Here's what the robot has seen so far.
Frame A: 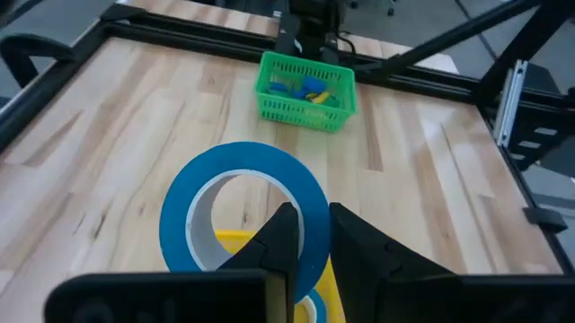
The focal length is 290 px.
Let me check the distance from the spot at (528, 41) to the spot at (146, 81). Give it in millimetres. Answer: 635
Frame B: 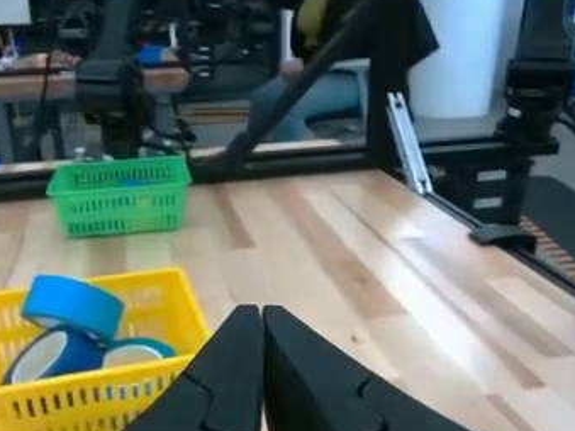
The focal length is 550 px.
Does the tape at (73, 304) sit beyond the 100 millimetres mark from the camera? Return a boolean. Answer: true
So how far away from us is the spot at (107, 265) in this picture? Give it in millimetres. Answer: 518
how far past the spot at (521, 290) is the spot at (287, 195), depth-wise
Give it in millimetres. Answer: 217
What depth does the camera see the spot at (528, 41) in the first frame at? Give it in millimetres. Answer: 484
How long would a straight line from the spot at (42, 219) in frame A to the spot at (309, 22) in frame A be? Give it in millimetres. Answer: 461
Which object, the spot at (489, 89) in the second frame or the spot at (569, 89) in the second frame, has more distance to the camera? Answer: spot at (489, 89) in the second frame
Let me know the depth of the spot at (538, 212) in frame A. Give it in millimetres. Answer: 427
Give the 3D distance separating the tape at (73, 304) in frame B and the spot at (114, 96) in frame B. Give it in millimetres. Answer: 409
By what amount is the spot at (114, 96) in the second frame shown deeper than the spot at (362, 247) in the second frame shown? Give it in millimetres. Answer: 89
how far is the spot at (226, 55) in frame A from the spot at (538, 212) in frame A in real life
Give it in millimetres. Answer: 569
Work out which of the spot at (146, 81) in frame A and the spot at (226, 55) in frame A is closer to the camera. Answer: spot at (146, 81) in frame A
